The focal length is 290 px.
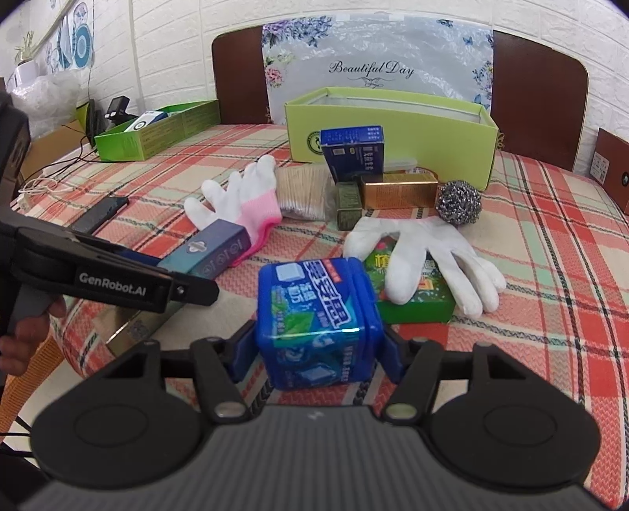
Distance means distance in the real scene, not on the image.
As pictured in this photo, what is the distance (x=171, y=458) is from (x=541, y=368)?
20.4cm

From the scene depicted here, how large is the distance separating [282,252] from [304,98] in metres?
0.275

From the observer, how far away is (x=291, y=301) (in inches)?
4.82

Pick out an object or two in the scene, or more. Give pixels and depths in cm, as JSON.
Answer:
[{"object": "open lime box", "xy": [393, 117], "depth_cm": 31.2}, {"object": "black phone", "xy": [100, 214], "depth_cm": 33.0}, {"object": "steel scourer", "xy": [459, 202], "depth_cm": 23.7}, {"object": "green box", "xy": [416, 298], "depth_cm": 17.3}, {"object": "white glove", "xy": [422, 234], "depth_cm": 21.2}, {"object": "blue container", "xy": [314, 318], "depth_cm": 11.4}]

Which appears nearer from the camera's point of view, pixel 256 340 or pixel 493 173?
pixel 256 340

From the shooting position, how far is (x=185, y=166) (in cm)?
44.5

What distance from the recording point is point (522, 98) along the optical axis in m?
0.383

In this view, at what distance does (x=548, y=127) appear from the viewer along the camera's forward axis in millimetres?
384

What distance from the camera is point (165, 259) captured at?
0.206 m

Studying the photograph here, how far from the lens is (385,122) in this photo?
12.60 inches

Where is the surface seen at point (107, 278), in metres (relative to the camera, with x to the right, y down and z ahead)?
(-0.094, 0.011, 0.109)

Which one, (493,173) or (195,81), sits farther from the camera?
(195,81)

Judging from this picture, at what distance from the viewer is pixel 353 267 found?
0.451ft

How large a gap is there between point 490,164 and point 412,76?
282 millimetres

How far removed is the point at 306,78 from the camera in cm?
54.1

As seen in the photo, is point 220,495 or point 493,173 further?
point 493,173

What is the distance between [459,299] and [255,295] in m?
0.138

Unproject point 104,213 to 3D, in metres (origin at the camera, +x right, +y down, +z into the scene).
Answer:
(-0.294, -0.057, 0.329)
